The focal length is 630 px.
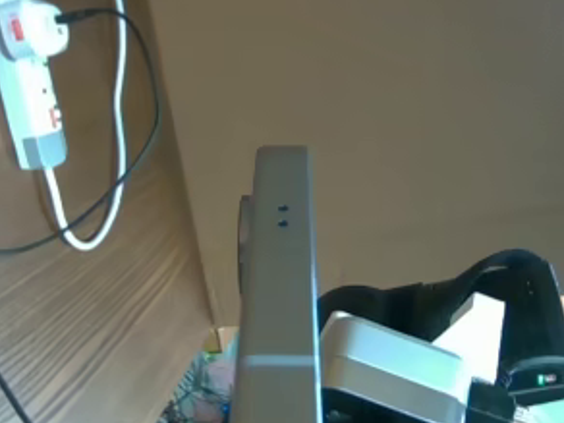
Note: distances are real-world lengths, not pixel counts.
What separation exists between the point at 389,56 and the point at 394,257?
0.310m

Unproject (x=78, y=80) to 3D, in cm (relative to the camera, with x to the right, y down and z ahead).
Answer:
(-23.0, -14.7, 71.4)

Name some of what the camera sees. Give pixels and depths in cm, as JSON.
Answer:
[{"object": "socket", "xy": [16, 87], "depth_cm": 57.0}]

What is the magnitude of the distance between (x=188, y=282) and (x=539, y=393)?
0.766 meters

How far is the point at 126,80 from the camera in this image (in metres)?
0.834

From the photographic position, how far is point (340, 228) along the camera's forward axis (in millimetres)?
999

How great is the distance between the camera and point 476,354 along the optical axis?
0.178m

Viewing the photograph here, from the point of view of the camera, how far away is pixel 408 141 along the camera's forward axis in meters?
0.943

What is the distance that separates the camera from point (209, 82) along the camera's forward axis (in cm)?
96.9

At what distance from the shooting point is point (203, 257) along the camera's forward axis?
1057 mm

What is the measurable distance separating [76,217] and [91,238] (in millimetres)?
37

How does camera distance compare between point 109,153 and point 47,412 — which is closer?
point 47,412

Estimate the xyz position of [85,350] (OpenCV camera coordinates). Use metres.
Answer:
(-0.210, 0.149, 0.664)

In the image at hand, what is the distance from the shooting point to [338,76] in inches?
36.76

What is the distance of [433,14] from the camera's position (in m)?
0.890

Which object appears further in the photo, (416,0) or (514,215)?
(514,215)

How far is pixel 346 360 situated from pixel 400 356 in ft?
0.049

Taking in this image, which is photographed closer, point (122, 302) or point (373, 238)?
point (122, 302)
